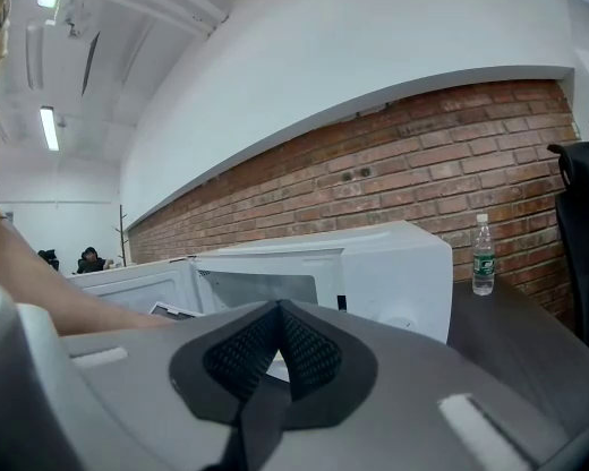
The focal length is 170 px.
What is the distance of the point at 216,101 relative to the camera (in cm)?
76.2

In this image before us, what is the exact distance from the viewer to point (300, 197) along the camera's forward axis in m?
0.738

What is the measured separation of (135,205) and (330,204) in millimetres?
2629

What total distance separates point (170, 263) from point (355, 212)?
1.988 ft

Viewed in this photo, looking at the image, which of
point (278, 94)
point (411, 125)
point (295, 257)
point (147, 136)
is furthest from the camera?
point (147, 136)

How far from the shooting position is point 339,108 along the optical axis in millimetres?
497

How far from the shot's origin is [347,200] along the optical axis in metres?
0.642

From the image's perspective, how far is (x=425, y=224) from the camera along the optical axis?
1.693 ft

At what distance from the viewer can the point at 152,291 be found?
0.886ft

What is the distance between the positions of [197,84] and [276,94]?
852mm

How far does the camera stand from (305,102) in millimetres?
528

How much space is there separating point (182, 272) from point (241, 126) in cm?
70.5

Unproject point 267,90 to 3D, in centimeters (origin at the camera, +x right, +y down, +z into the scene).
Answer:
(-11.0, -63.9, 59.3)

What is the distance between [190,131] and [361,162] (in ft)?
3.617

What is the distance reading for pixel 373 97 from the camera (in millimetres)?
447

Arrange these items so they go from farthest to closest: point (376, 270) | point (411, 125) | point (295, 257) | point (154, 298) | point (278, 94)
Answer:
point (278, 94)
point (411, 125)
point (154, 298)
point (295, 257)
point (376, 270)

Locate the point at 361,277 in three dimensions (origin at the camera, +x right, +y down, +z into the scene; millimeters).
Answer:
(62, 40, 153)

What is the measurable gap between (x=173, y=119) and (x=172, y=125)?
0.053m

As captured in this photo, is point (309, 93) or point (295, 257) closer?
point (295, 257)

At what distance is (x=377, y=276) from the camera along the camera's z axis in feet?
0.469

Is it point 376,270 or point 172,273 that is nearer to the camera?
point 376,270

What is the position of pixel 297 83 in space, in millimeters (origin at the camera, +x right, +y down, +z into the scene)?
(20, -600, 527)

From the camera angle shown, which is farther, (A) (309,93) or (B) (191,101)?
(B) (191,101)
